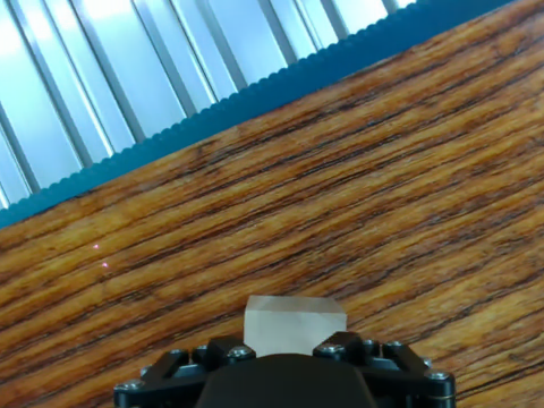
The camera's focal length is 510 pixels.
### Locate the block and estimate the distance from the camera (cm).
[295, 324], 26.0 centimeters

